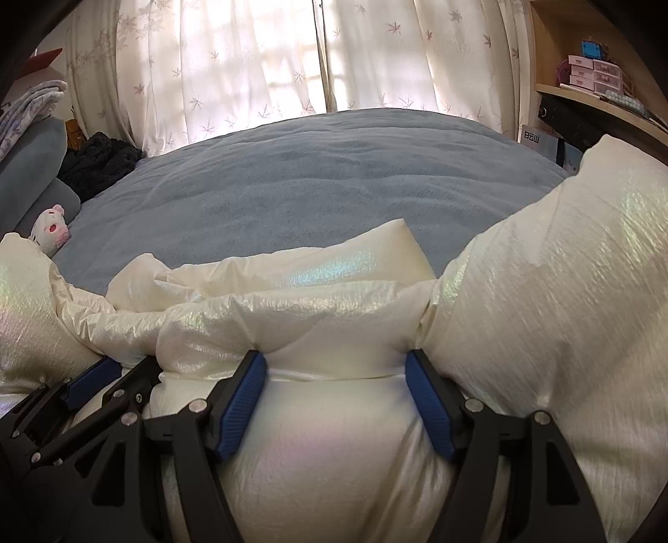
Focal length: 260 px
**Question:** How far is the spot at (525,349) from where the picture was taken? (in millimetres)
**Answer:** 68 millimetres from the camera.

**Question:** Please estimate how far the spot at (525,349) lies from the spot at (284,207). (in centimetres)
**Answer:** Just about 26.8 centimetres.

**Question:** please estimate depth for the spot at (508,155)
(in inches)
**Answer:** About 15.7 inches.

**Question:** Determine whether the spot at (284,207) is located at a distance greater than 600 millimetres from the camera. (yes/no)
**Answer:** No.

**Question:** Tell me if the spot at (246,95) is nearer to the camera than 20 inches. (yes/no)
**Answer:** No.

